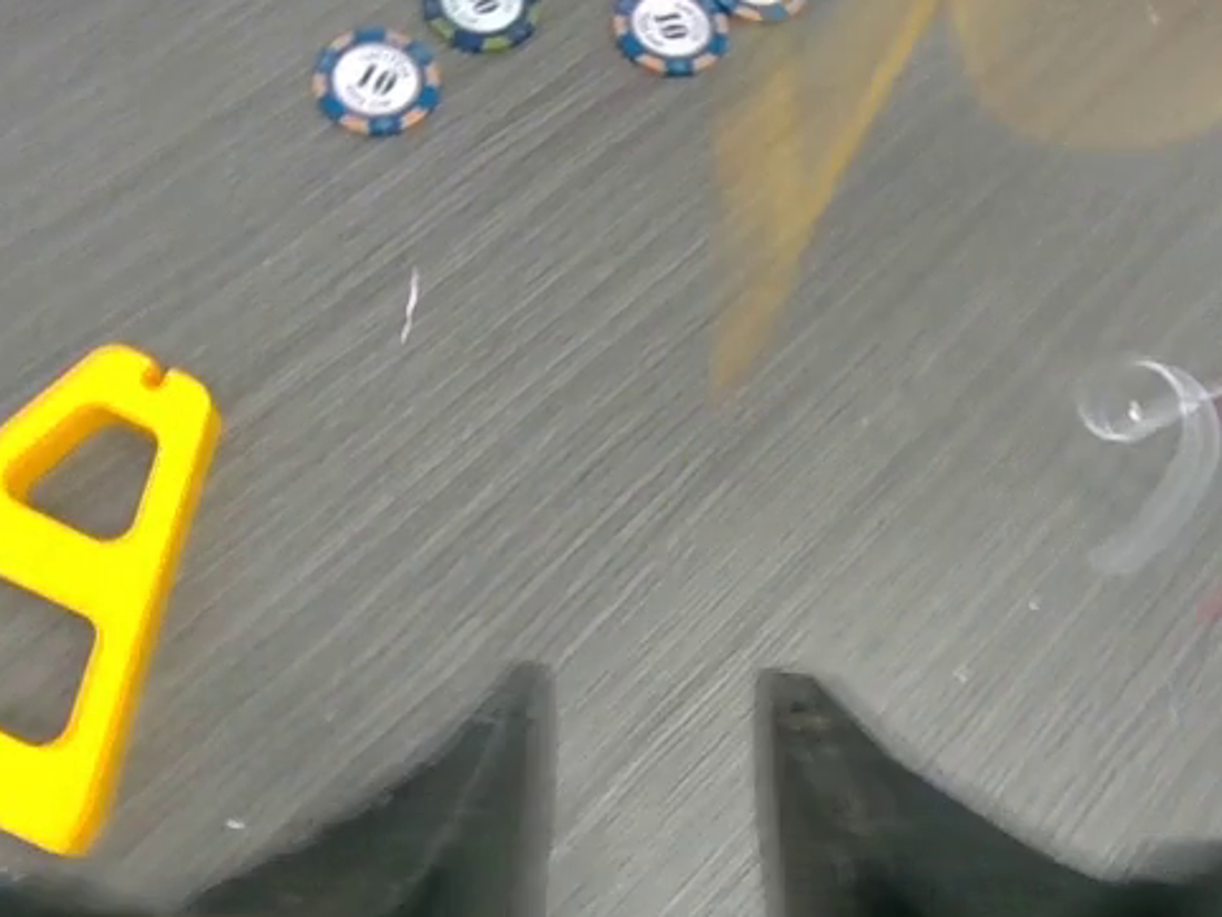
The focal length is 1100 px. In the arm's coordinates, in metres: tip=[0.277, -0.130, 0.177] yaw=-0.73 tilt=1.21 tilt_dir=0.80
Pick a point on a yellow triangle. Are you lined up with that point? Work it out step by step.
Yellow triangle: pixel (34, 788)
Where the gripper would land if lowered vertically: (600, 809)
Error right in the image ≈ -0.140 m
Error up in the image ≈ 0.001 m
Image right, in the arm's axes = (cos(yaw), sin(yaw)) = (cos(-0.73), sin(-0.73)) = (0.745, -0.667)
Image up, in the arm's axes = (-sin(yaw), cos(yaw)) = (0.667, 0.745)
Move = error right · image right + error up · image up = -0.140 · (0.745, -0.667) + 0.001 · (0.667, 0.745) = (-0.104, 0.094) m
Goal = tip + move = (0.277, -0.130) + (-0.104, 0.094) = (0.173, -0.036) m
Distance to move = √((-0.104)² + 0.094²) = 0.140 m
Lined up (within 0.02 m)? 0.140 ≥ 0.02, so no
